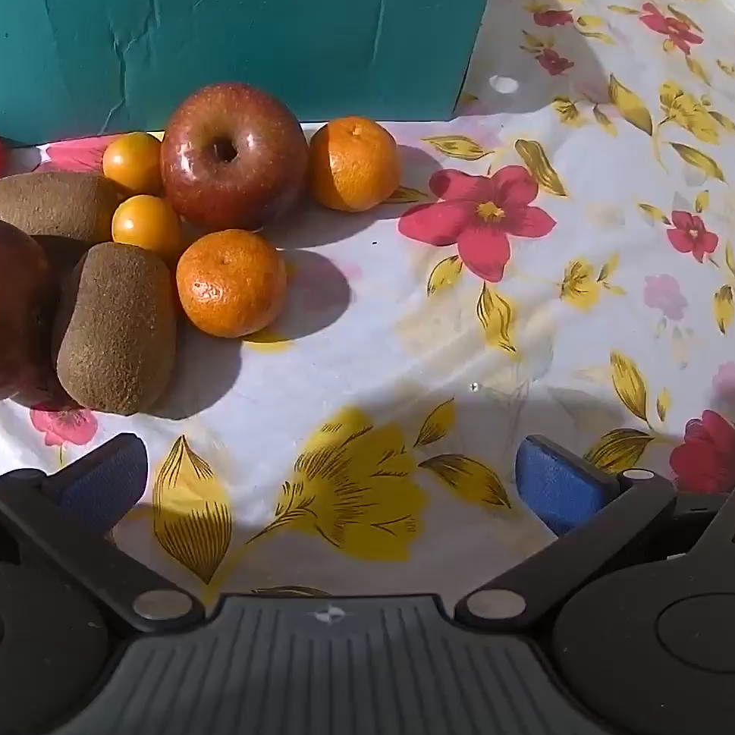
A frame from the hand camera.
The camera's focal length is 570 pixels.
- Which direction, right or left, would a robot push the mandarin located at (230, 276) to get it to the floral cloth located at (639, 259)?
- right
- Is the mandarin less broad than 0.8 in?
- no
